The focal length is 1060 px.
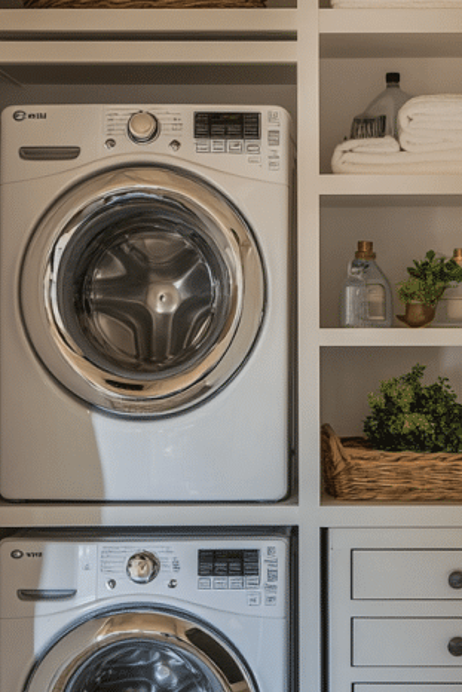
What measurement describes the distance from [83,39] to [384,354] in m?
1.00

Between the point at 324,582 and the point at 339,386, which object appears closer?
the point at 324,582

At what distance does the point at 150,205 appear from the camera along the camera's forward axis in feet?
6.95

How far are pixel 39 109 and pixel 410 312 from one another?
0.87 m

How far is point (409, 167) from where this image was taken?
215 centimetres

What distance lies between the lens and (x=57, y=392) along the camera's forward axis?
2.13 meters

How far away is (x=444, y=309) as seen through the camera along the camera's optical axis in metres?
2.35

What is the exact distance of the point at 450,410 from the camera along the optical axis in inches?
87.9

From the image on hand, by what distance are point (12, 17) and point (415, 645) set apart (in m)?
1.49

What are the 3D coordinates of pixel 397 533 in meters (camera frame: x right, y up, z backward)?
(0.34, -0.38, -2.10)

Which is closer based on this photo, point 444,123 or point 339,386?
point 444,123

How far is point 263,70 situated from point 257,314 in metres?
0.60

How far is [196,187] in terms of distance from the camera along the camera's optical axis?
2.09 m

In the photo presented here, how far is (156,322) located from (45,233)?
0.28 meters

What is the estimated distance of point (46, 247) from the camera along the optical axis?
6.94 ft

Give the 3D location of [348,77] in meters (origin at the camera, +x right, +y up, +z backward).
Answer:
(0.29, 0.65, -2.57)

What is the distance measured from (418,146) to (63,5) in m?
0.77

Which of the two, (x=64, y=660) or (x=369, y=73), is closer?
(x=64, y=660)

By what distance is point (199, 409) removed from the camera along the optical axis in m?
2.10

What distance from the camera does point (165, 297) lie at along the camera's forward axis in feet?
7.06

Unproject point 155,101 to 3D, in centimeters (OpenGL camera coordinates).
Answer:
(-18, 59, -260)
